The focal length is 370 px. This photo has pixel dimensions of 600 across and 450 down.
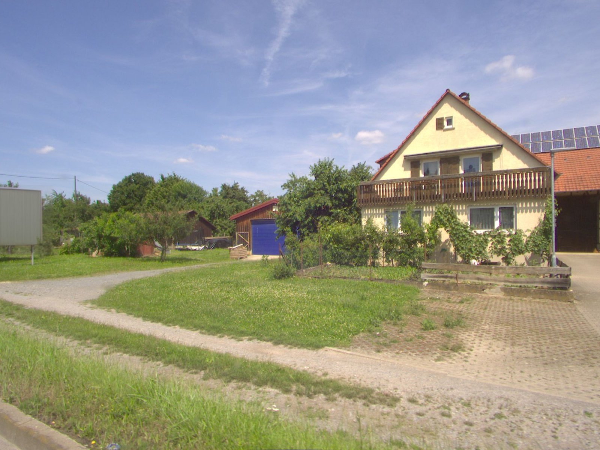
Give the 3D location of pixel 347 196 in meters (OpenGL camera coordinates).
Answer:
(3.15, 1.83, -24.51)

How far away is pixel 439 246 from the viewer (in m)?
19.0

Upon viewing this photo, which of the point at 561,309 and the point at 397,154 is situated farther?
the point at 397,154

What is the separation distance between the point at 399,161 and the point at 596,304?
13.2m

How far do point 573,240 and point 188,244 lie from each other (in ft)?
114

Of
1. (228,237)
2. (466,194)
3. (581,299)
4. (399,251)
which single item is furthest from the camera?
(228,237)

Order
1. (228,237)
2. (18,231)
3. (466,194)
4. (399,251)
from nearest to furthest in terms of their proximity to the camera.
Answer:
(466,194), (399,251), (18,231), (228,237)

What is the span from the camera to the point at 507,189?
56.6ft

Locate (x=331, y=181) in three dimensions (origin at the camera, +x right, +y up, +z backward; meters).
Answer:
(2.16, 2.88, -25.31)

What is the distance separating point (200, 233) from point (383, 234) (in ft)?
107

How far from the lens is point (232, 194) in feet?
226

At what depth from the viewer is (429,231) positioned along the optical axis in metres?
18.3

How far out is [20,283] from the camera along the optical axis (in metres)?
15.1

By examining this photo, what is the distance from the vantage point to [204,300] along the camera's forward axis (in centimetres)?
993

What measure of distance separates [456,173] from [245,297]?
1523cm

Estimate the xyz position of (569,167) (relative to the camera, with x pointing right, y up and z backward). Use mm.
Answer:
(21548, 4439, -30004)

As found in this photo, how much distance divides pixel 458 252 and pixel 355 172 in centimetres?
1231

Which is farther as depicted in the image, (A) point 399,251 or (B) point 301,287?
(A) point 399,251

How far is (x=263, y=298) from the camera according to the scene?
9.90 m

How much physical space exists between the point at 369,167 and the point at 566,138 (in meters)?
19.1

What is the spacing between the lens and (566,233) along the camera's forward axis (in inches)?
1161

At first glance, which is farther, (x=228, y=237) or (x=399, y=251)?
(x=228, y=237)

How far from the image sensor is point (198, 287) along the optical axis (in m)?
12.1
